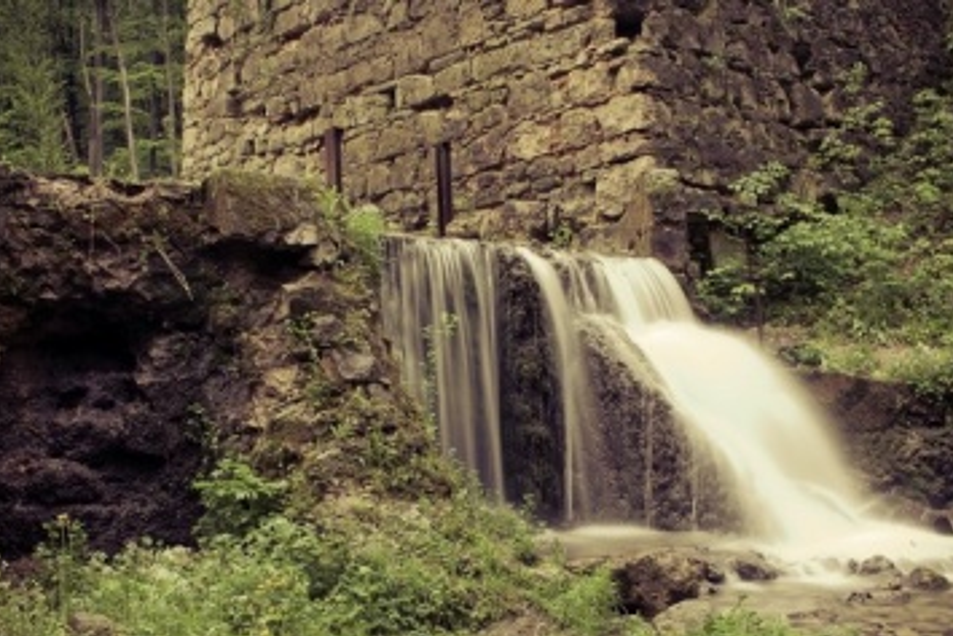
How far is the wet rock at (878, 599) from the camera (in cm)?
674.2
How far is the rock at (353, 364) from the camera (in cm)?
723.8
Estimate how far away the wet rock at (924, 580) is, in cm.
708.6
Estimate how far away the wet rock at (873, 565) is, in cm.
750.0
